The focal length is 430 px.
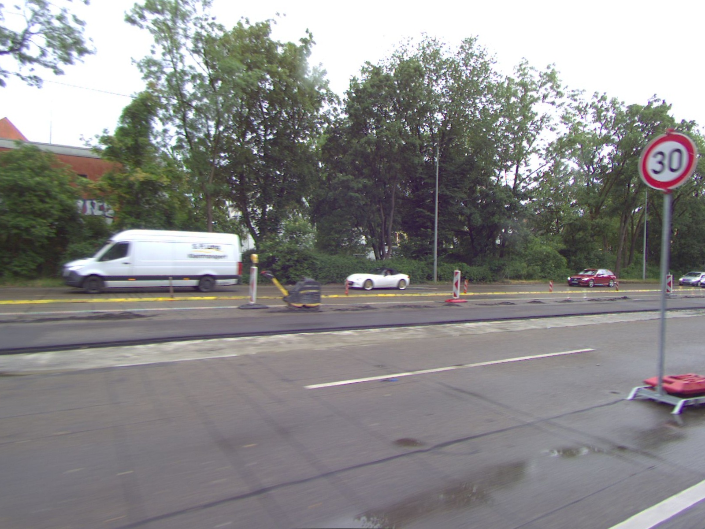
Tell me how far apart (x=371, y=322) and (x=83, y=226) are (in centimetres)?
1761

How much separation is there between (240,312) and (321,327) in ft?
9.06

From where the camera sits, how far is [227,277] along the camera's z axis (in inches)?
767

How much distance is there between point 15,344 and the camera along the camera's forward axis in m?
7.01

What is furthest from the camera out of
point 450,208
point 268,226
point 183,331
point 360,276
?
point 450,208

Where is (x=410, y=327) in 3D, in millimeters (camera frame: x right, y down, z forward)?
(1372, 1439, 10364)

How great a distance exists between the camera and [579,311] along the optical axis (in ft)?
48.1

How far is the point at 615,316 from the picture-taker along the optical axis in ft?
42.4

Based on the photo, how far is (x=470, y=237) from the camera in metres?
36.3

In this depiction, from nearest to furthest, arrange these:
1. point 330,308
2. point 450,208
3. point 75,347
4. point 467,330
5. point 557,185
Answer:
point 75,347
point 467,330
point 330,308
point 450,208
point 557,185

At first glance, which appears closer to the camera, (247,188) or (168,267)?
(168,267)

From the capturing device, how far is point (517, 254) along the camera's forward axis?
41.6 meters

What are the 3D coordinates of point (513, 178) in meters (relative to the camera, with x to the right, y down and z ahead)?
(13.07, -6.68, 35.42)

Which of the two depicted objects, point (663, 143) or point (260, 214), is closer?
point (663, 143)

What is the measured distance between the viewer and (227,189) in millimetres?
26595

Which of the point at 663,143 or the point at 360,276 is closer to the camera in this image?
the point at 663,143

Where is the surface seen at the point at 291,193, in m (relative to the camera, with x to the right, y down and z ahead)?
(-3.74, -4.19, 26.76)

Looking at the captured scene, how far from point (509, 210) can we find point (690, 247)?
30351 mm

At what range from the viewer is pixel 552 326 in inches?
410

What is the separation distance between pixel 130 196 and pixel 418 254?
1957cm

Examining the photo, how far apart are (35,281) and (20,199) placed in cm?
339

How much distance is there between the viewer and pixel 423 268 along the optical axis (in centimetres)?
3033

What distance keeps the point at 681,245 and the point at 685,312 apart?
1723 inches
